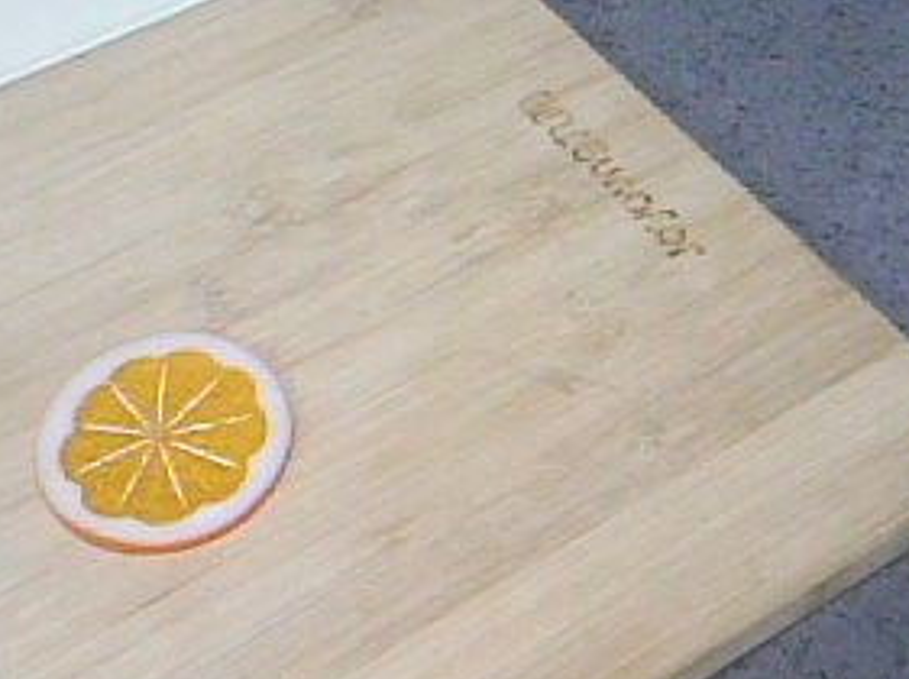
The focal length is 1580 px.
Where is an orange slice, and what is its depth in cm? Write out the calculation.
Position in the image: (163, 441)
Endpoints: (37, 442), (289, 442)
Size in pixels = 289 - 37 = 252 px
Physical size: about 5.7 cm
Depth = focal length * physical size / size in pixels = 1580 * 5.7 / 252 = 35.7 cm
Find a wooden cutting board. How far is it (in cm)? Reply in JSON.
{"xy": [609, 428], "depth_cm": 35.7}
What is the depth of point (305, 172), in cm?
41.3
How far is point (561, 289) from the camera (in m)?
0.383
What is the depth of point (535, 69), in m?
0.432
